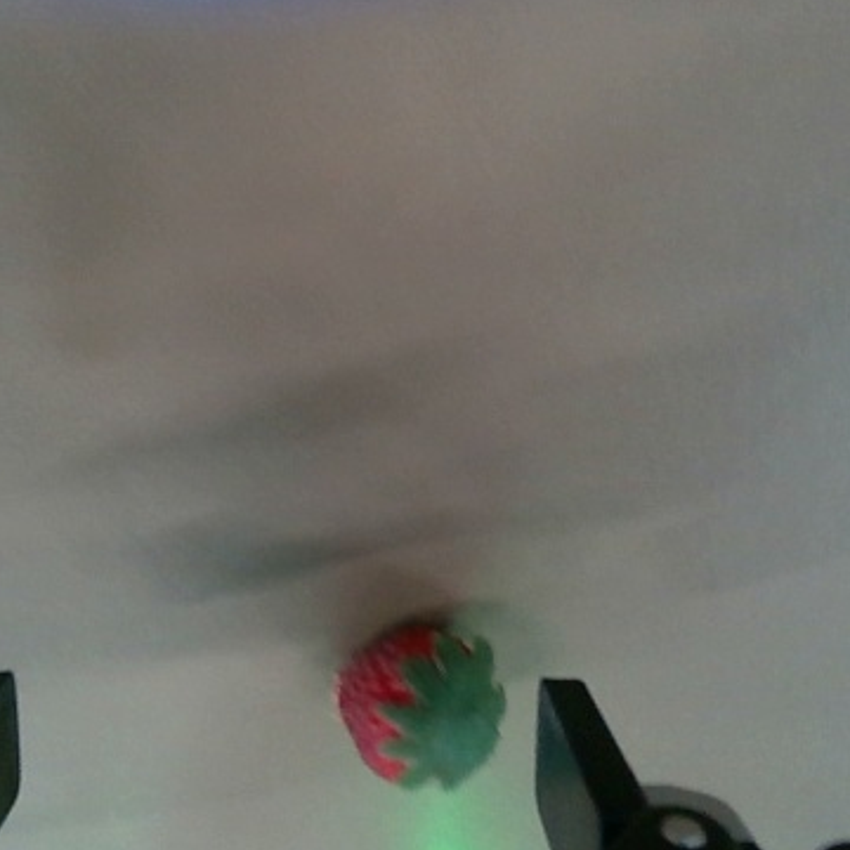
Query: Not the length, the width: how wide is the strawberry? Reply in plain English.
Result: Just about 3.0 cm.
Query: Depth of the strawberry from the viewer? Reply in plain English.
Result: The camera is 17.2 cm from the strawberry.
